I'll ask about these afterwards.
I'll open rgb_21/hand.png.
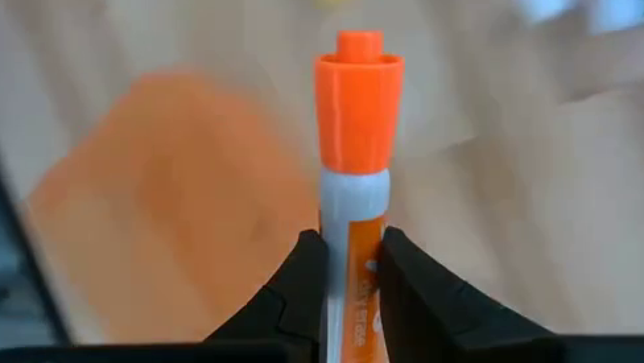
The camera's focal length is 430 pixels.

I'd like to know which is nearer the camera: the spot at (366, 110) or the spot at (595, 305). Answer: spot at (366, 110)
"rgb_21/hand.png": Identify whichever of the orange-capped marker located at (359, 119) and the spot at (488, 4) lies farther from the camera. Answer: spot at (488, 4)
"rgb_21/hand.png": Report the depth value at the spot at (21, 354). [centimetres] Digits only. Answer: 3.4
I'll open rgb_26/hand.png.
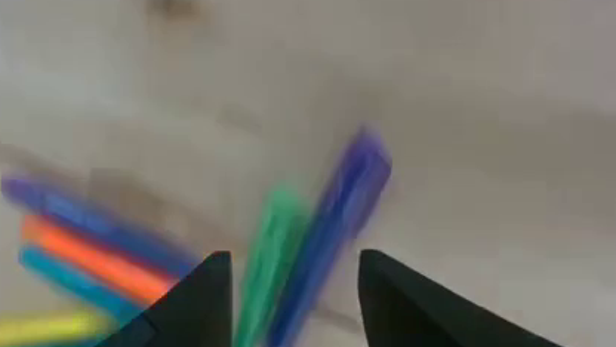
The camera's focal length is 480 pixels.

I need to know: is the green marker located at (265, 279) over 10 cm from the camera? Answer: Yes.
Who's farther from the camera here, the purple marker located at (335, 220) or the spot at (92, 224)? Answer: spot at (92, 224)
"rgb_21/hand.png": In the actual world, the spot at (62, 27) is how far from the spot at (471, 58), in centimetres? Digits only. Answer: 26.5
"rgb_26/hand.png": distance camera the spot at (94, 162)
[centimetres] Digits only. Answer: 16.4
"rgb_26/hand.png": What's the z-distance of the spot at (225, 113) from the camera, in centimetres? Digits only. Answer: 14.8
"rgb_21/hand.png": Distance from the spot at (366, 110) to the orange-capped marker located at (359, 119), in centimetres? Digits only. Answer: 0.2
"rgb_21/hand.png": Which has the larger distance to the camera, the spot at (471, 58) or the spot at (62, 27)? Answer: spot at (62, 27)
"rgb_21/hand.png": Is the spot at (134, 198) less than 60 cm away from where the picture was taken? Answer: Yes.
